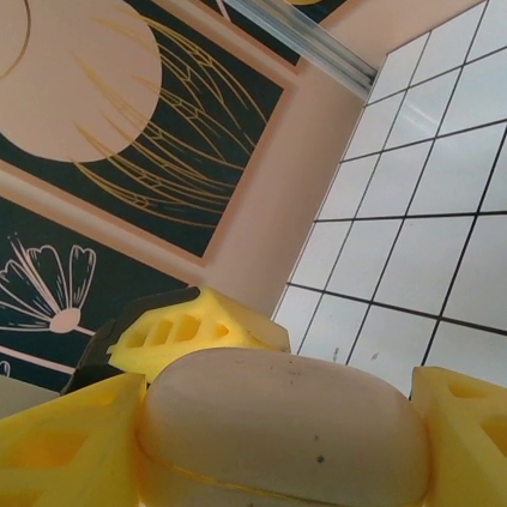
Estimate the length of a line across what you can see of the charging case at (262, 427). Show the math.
True size ~ 4.7 cm
Edges: (137, 427), (423, 427)
Apparent size = 423 - 137 = 286 px
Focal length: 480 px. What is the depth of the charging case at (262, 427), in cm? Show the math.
Depth = focal length * true size / apparent size = 480 * 4.7 / 286 = 7.9 cm
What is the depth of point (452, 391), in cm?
7.8
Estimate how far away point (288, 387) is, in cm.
7.9
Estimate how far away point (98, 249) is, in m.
0.664
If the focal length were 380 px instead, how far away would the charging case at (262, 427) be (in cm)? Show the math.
Depth = focal length * true size / apparent size = 380 * 4.7 / 286 = 6.2 cm
